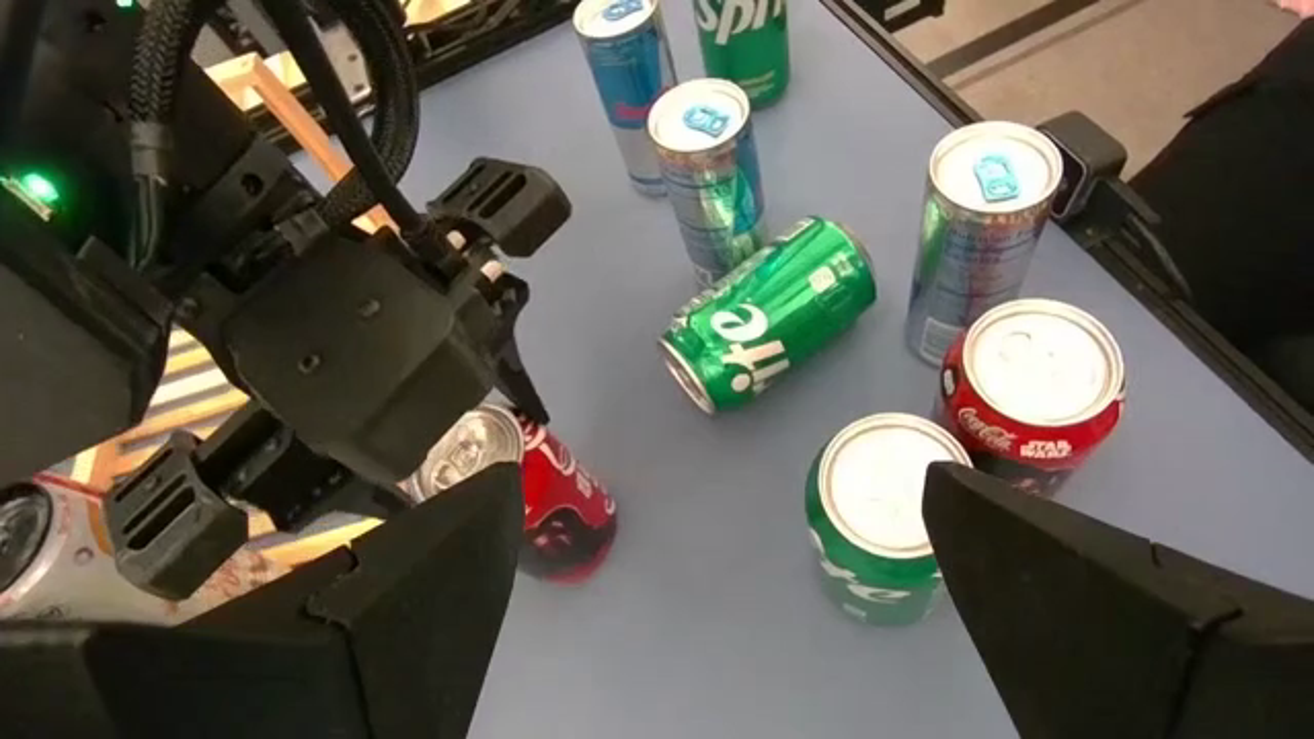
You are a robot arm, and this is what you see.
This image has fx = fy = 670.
Is the green soda can at (787, 300) more than 10 cm in width? (yes/no) -> no
What displacement of the green soda can at (787, 300), in camera-frame left/right, up/down and forward/back, would make it coincide with the red can at (1033, 372)? -> right 7.3 cm / down 3.9 cm / back 11.0 cm
